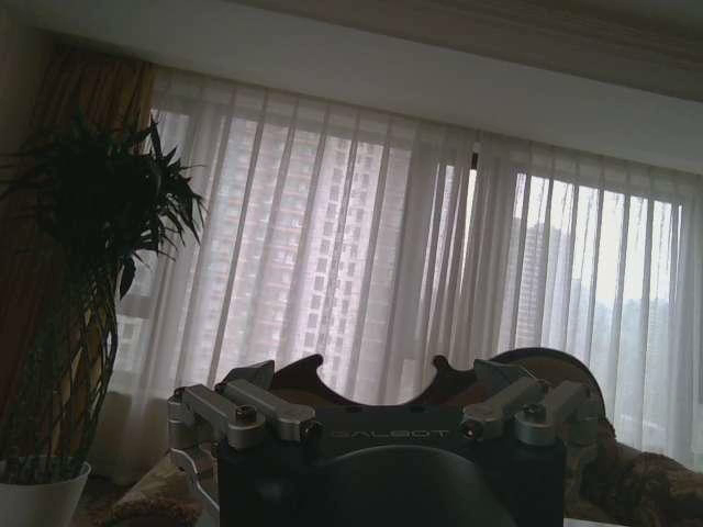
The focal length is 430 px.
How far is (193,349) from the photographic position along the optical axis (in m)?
2.357

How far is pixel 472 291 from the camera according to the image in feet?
8.483

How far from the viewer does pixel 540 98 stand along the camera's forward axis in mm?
2045

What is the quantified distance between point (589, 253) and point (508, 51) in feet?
4.859

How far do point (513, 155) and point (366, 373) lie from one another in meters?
1.633

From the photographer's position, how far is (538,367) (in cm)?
186.7

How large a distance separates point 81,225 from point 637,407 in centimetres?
307.6

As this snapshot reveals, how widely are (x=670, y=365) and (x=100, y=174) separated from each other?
322.8cm

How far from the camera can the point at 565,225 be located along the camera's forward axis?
271.3cm

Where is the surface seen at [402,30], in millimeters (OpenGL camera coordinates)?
(196, 972, -1753)

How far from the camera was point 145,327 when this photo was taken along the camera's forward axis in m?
2.368

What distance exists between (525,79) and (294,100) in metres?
1.308

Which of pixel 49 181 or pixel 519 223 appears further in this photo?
pixel 519 223

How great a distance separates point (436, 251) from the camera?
8.476 feet

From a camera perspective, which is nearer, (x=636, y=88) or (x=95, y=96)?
(x=636, y=88)

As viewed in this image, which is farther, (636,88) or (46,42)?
(46,42)

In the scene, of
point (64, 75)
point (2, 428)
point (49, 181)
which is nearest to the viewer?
point (49, 181)

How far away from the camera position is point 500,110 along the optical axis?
2.232m

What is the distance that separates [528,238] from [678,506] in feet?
5.306

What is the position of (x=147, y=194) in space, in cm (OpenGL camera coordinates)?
(-80.5, 28.9, -168.3)

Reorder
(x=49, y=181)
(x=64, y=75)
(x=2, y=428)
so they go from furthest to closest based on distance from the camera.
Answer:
(x=64, y=75)
(x=2, y=428)
(x=49, y=181)

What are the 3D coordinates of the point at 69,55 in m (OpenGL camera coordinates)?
(-1.534, 1.153, -2.318)

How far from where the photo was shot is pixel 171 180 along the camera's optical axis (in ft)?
5.801
